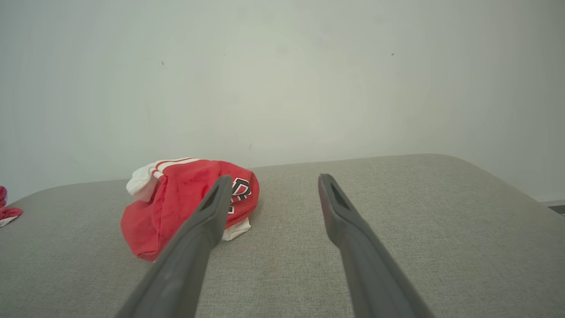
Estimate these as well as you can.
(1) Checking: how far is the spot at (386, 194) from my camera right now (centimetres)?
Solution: 33.0 cm
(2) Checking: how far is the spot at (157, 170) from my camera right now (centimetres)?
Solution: 23.3 cm
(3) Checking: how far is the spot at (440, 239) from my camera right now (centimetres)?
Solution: 24.2 cm
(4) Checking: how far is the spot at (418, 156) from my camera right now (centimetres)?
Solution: 47.2 cm
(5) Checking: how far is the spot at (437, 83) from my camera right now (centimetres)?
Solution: 54.1 cm
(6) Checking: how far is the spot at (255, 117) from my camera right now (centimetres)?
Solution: 60.1 cm
